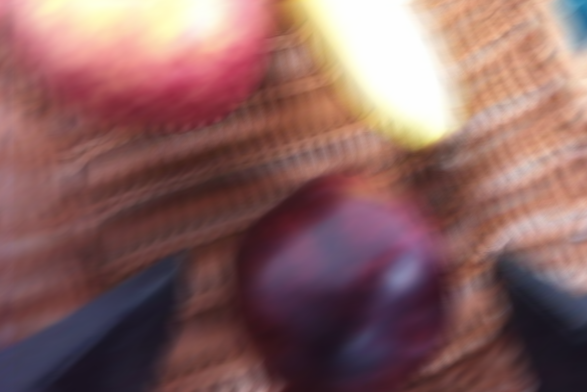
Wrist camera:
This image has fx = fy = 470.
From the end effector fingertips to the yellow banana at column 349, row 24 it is 7.5 cm.
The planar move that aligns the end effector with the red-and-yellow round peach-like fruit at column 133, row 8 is 5.0 cm to the left and 6.3 cm up.
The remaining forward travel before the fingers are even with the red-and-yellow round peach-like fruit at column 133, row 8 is 1.2 cm.
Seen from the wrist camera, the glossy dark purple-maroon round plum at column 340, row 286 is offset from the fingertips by 0.1 cm to the left.
